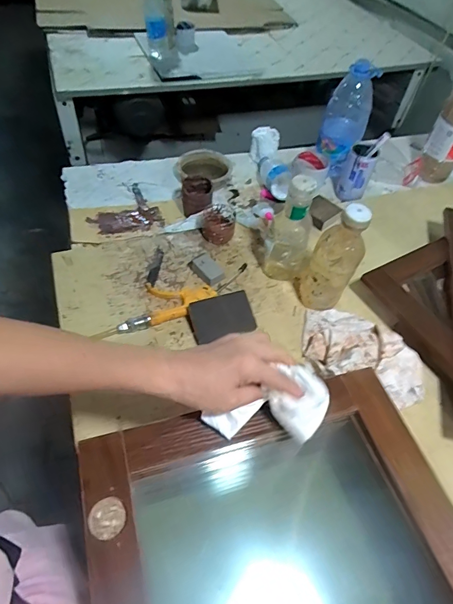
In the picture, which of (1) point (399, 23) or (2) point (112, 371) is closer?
(2) point (112, 371)

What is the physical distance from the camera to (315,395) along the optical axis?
424 millimetres

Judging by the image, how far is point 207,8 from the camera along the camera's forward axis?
1529 millimetres

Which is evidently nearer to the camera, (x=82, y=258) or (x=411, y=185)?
(x=82, y=258)

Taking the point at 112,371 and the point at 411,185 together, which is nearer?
the point at 112,371

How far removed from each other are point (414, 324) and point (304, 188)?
304mm

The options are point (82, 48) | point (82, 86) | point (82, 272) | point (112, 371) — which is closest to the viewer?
point (112, 371)

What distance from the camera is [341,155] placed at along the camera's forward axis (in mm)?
941

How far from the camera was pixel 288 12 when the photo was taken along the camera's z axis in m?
1.587

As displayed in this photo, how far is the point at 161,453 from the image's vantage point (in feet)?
1.311

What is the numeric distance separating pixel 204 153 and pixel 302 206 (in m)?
0.409

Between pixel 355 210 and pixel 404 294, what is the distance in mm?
214

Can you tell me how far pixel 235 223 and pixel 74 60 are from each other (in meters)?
0.921

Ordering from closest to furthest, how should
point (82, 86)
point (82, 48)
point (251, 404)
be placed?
point (251, 404) → point (82, 86) → point (82, 48)

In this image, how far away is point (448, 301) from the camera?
0.683 metres

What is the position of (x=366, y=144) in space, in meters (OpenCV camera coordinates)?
(0.308, -0.347, 0.875)

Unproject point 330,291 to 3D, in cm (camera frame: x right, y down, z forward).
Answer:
(17.4, -1.7, 66.4)

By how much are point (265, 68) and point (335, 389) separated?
3.904 feet

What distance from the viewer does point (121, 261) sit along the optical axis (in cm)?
74.2

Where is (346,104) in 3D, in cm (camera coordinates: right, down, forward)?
(26.7, -44.0, 88.4)

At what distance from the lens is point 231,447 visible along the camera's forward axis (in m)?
0.415

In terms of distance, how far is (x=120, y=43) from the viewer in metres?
1.282

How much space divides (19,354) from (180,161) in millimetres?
700
